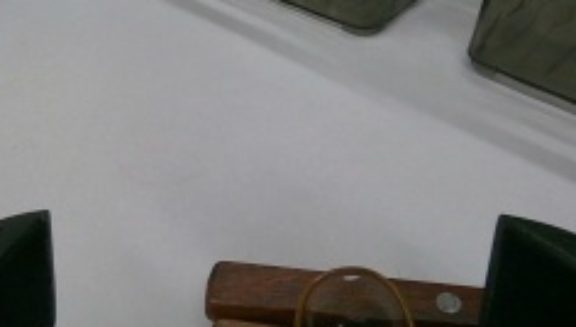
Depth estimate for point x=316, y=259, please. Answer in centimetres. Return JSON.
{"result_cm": 15.7}
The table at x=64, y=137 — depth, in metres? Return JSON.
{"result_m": 0.195}
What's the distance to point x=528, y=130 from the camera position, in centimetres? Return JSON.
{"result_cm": 19.3}
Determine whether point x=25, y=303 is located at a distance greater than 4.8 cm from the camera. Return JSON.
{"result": true}
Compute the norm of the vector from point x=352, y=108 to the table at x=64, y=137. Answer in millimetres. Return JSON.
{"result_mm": 109}
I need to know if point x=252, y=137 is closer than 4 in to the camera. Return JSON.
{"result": false}
